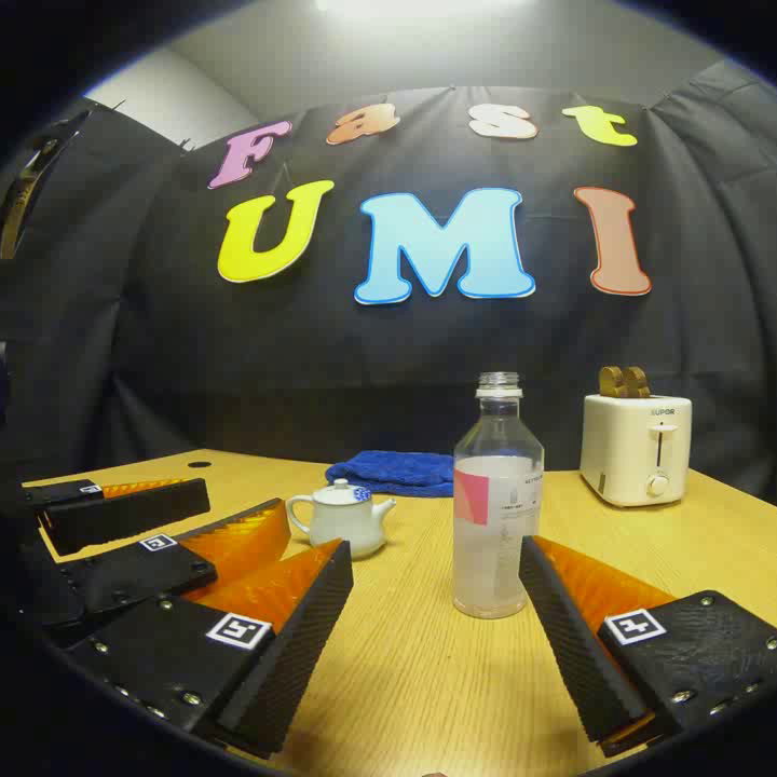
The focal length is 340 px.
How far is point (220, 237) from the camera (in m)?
0.710
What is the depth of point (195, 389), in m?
0.681
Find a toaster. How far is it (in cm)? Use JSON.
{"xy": [634, 454], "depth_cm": 36.3}
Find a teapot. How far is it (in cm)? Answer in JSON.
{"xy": [346, 516], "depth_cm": 28.1}
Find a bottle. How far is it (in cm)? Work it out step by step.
Pixel: (500, 454)
Edge pixels: (453, 495), (541, 495)
Span in the image = 541 - 453 = 88 px
True span ≈ 5.1 cm
Depth = focal length × true span / span in the image = 340 × 5.1 / 88 = 19.7 cm
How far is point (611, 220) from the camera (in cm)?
57.1
